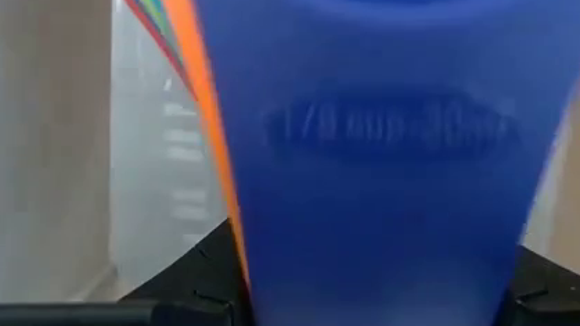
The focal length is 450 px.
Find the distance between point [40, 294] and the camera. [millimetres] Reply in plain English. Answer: From the lens, point [40, 294] is about 147 millimetres away.
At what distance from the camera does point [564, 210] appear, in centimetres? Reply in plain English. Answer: Measured from the camera, point [564, 210] is 12.4 centimetres away.
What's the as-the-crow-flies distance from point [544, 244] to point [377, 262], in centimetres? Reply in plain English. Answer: The distance of point [544, 244] from point [377, 262] is about 9.0 centimetres.
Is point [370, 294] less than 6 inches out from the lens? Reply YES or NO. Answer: YES
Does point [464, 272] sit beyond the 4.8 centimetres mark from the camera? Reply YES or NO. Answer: YES
